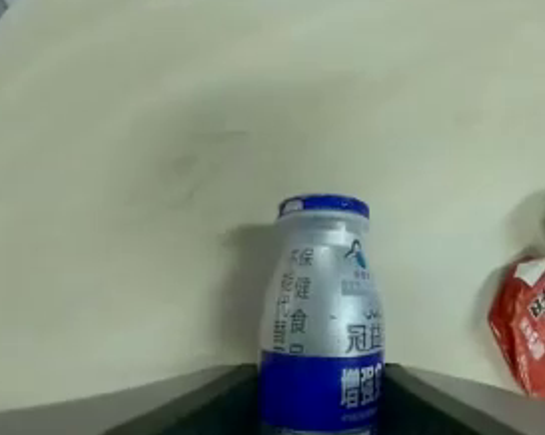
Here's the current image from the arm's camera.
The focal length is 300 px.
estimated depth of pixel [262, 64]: 0.175 metres
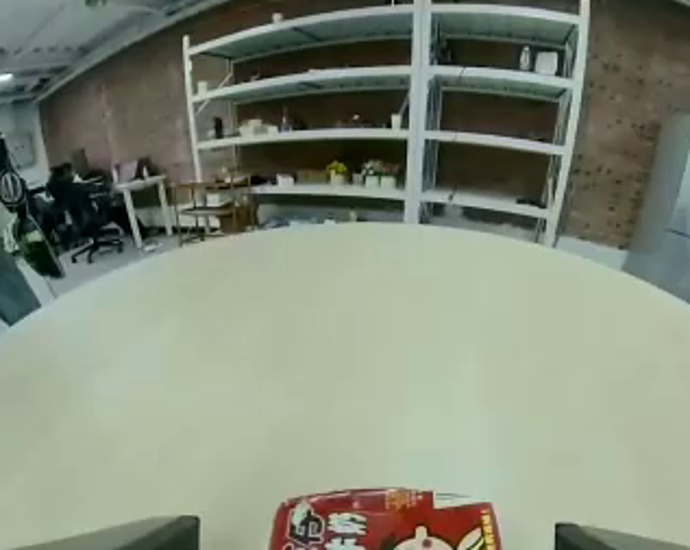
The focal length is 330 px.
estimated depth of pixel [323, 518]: 0.118 metres
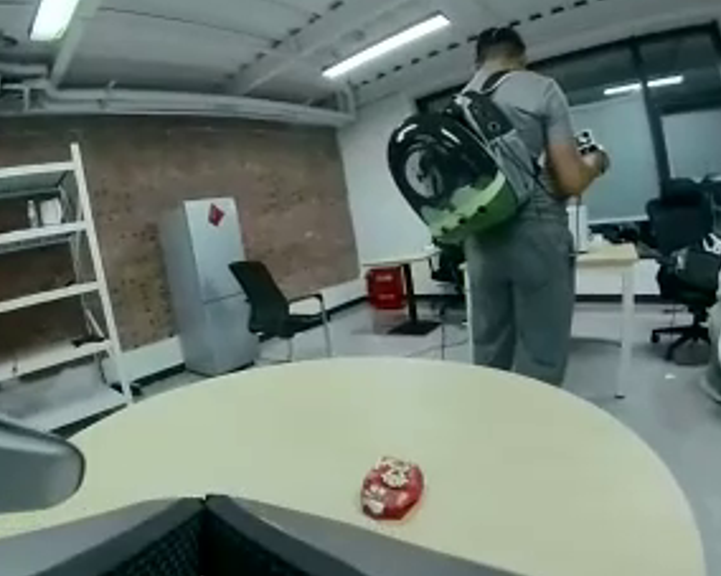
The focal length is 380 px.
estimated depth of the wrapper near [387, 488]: 0.453 metres
